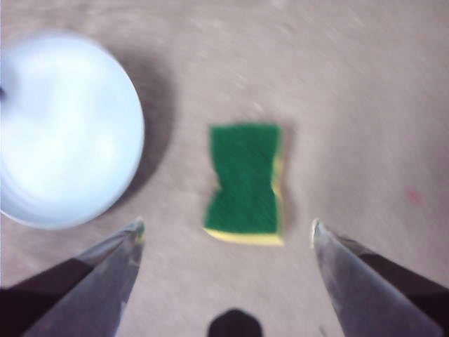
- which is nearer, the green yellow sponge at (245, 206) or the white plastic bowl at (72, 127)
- The green yellow sponge, I think.
